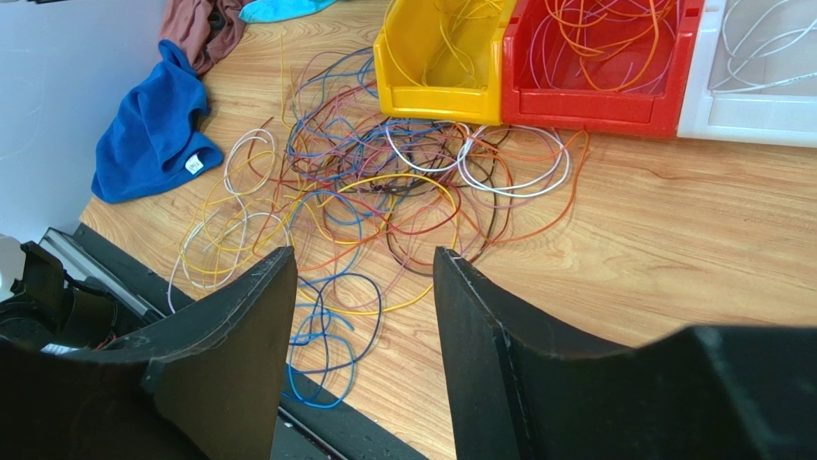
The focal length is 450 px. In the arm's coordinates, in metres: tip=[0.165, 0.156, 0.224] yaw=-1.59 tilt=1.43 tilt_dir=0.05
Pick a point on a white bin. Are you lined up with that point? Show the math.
White bin: at (762, 115)
Where the gripper would land if lowered straight down: (511, 370)
Offset right in the image ≈ 0.180 m
Offset up in the image ≈ 0.119 m
Image right, in the arm's axes = (cos(yaw), sin(yaw)) = (cos(-1.59), sin(-1.59)) = (-0.019, -1.000)
Image up, in the arm's axes = (-sin(yaw), cos(yaw)) = (1.000, -0.019)
Move = offset right × image right + offset up × image up = 0.180 × (-0.019, -1.000) + 0.119 × (1.000, -0.019) = (0.116, -0.182) m
Target = tip + move = (0.165, 0.156) + (0.116, -0.182) = (0.281, -0.026) m
Distance to move = √(0.116² + (-0.182)²) = 0.216 m
Lined up (within 0.02 m)? 0.216 ≥ 0.02, so no
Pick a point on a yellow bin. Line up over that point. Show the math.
Yellow bin: at (440, 39)
Where the gripper would land if lowered straight down: (511, 370)
Offset right in the image ≈ -0.013 m
Offset up in the image ≈ 0.328 m
Image right, in the arm's axes = (cos(yaw), sin(yaw)) = (cos(-1.59), sin(-1.59)) = (-0.019, -1.000)
Image up, in the arm's axes = (-sin(yaw), cos(yaw)) = (1.000, -0.019)
Move = offset right × image right + offset up × image up = -0.013 × (-0.019, -1.000) + 0.328 × (1.000, -0.019) = (0.328, 0.007) m
Target = tip + move = (0.165, 0.156) + (0.328, 0.007) = (0.493, 0.163) m
Distance to move = √(0.328² + 0.007²) = 0.328 m
Lined up to begin with (within 0.02 m)? 0.328 ≥ 0.02, so no
